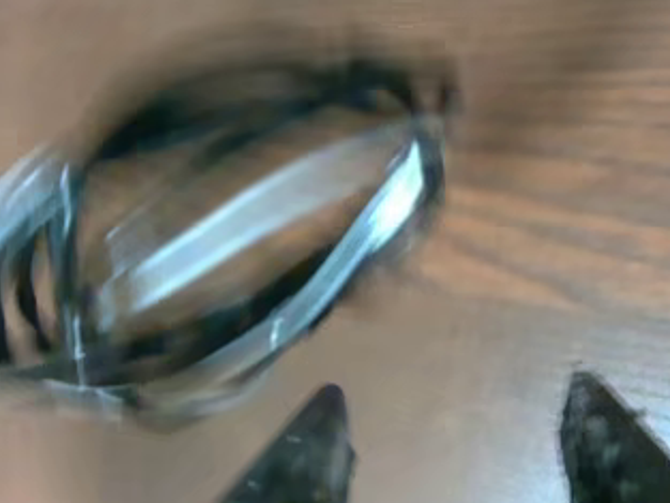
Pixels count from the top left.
Q1. The spot at pixel [619, 341] — depth?
A1. 24.0cm, roughly.

Q2. Estimate the distance from the camera to the spot at pixel [596, 97].
A2. It's roughly 24.7cm from the lens.

Q3. How far into the scene is the spot at pixel [73, 452], counting from the camera?
A3. Around 49.4cm.

Q4. which one closer to camera, the spot at pixel [604, 52] or the spot at pixel [392, 123]?
A4. Closer: the spot at pixel [604, 52]

Q5. Depth to the spot at pixel [403, 386], please.
A5. 30.8cm or so.

Q6. Find the distance between the spot at pixel [155, 497] and the camera.
A6. It's roughly 43.1cm from the lens.

Q7. distance the spot at pixel [604, 52] and the spot at pixel [619, 341]
A7. Close to 10.7cm.

Q8. How far apart, point to point, are the spot at pixel [155, 497] and the spot at pixel [403, 386]?
A8. Around 19.8cm.

